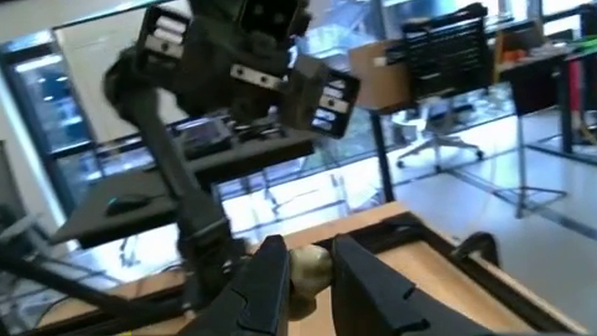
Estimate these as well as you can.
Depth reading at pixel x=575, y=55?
Approx. 8.3 ft
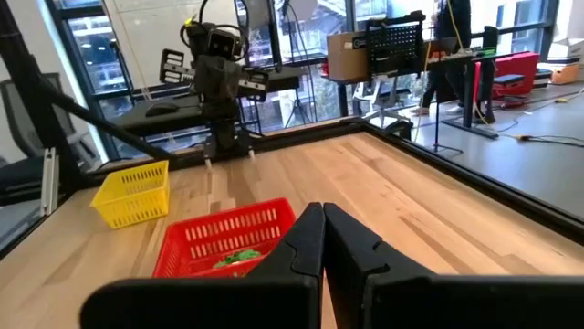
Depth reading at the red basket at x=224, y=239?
Approx. 1.3 ft
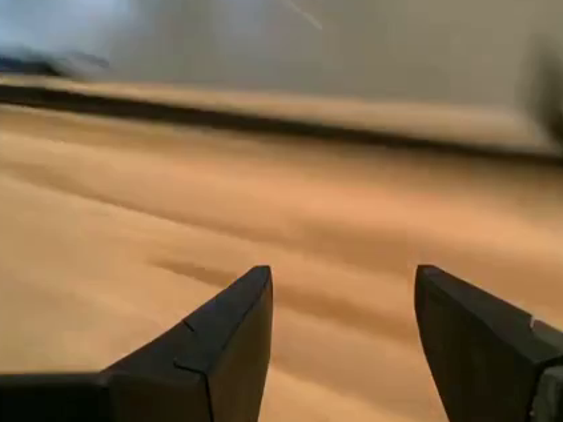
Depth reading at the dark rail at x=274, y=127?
Approx. 1.3 ft
